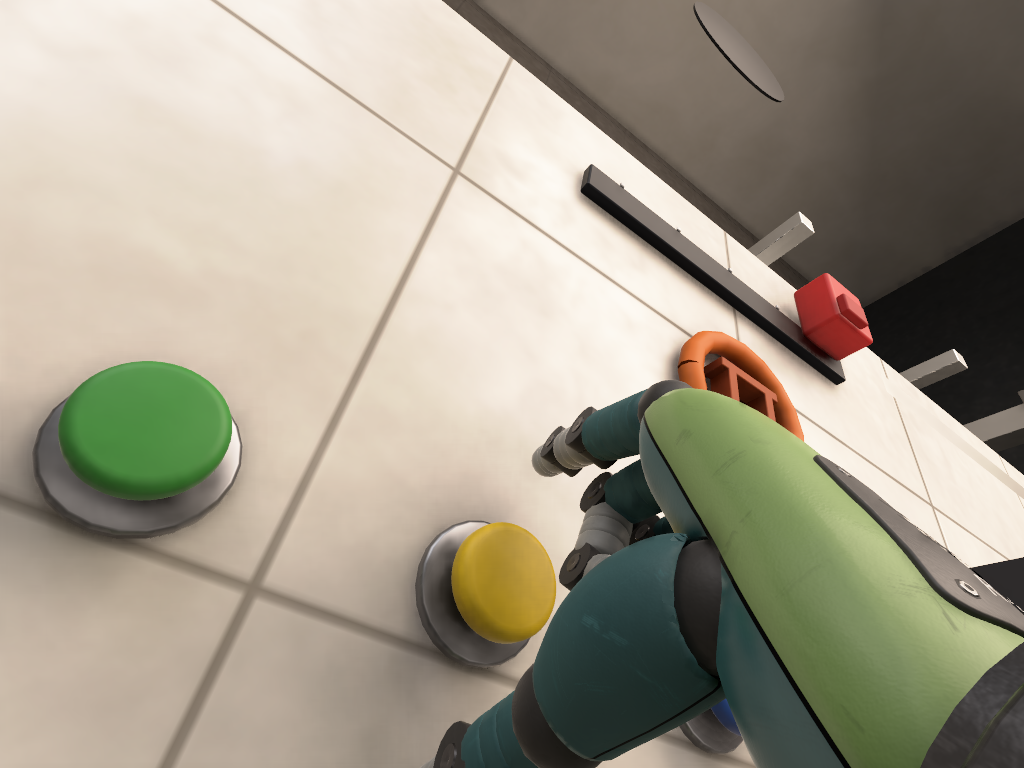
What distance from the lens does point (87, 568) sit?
0.473 ft

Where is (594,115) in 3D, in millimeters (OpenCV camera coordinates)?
(418, -1361, 2750)

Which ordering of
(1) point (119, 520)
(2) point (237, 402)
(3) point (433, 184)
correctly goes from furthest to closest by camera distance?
(3) point (433, 184) > (2) point (237, 402) > (1) point (119, 520)

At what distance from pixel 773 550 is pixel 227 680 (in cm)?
14.7

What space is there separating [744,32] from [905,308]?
178.3 centimetres

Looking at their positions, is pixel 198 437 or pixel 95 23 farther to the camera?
pixel 95 23

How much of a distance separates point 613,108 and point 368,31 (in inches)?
112.00

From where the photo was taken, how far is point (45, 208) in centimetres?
18.1

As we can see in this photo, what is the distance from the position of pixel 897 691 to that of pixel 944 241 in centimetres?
391.8

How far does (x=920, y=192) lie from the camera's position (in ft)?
9.44

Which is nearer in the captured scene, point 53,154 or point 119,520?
point 119,520

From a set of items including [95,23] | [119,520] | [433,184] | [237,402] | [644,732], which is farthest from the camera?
[433,184]

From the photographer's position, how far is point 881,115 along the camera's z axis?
263.8cm

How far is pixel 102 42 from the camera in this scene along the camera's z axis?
0.740ft

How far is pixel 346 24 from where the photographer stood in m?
0.33

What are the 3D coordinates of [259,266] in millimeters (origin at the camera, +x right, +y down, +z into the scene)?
(-101, -47, 217)

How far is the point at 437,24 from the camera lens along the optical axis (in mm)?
395

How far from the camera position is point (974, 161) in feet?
8.91

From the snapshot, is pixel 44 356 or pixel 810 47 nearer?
pixel 44 356

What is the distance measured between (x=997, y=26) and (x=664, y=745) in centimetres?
334.1

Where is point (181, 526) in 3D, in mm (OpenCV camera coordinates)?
(-96, 41, 158)

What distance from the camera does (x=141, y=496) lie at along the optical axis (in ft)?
0.47

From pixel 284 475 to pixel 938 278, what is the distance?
12.467ft
